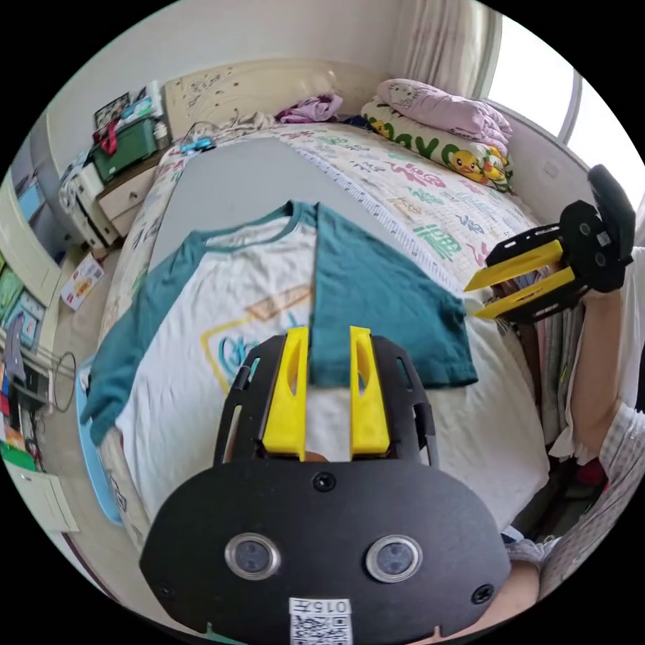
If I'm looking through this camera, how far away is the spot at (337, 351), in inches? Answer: 8.4 in.
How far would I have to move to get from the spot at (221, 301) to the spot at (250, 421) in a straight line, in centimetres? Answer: 21.7 cm.
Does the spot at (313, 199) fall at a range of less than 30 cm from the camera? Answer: No.
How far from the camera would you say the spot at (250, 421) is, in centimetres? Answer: 6.7 cm.
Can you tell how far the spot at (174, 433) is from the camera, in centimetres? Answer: 16.3 cm.
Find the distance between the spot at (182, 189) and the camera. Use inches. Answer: 17.5 in.
